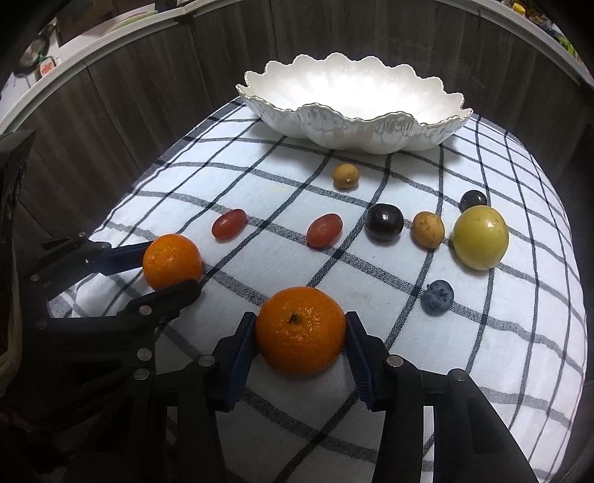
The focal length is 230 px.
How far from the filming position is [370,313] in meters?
0.13

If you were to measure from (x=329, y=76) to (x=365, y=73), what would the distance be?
0.06 meters

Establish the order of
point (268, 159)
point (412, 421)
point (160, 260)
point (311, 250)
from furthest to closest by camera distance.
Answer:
point (268, 159) → point (311, 250) → point (160, 260) → point (412, 421)

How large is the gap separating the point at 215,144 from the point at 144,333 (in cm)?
24.5

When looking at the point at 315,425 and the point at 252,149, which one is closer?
the point at 315,425

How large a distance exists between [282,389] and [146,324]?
81 millimetres

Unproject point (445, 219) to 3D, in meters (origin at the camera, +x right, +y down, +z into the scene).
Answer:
(0.126, -0.032, 0.168)

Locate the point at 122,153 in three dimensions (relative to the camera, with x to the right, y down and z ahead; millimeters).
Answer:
(-612, -355, 554)

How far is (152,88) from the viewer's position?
20.69 inches

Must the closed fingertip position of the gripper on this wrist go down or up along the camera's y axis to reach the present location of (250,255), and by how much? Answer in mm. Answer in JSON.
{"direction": "up", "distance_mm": 37}

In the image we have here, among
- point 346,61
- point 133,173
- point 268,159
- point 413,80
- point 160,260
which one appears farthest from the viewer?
point 133,173

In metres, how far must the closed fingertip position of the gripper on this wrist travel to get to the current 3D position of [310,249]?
0.05

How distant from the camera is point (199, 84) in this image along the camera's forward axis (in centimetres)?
70.3

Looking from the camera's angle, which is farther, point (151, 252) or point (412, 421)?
point (151, 252)

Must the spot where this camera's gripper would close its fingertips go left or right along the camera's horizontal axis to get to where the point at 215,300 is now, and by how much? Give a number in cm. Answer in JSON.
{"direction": "left", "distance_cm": 5.8}

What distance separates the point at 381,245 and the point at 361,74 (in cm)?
32.4

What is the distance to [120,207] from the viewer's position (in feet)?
0.69

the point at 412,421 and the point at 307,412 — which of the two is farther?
the point at 307,412

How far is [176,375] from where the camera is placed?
6.6 centimetres

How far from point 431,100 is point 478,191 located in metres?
0.18

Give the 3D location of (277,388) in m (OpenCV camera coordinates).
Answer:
(-0.012, 0.074, 0.113)

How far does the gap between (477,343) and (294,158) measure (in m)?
0.23

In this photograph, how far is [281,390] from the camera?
113 mm

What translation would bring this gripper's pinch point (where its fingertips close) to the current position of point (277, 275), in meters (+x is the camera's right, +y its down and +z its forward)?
(-0.016, -0.024, 0.024)

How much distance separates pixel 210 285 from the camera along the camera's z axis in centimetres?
15.2

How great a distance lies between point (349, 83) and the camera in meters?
0.29

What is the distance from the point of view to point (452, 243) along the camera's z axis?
0.15 metres
